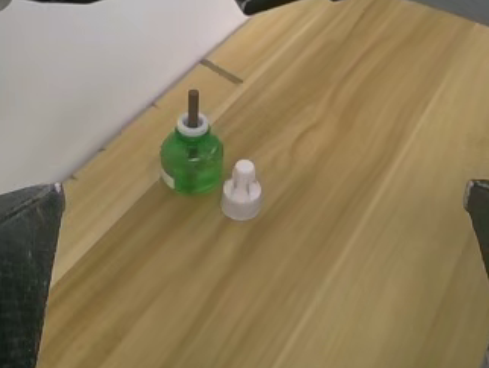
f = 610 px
> More than 0.02 m wide: is that true of the green liquid bottle at [190, 149]? Write 1 for yes and 0 for no.
1
> What is the longest measurement of the green liquid bottle at [190, 149]? (in meters) Digits only.
0.071
> Looking at this photo, what's the depth of the green liquid bottle at [190, 149]? (in meters) Digits only.
0.403
> Measure the green liquid bottle at [190, 149] to the small white cap at [240, 190], straight line. (in meters) Digits only.
0.043
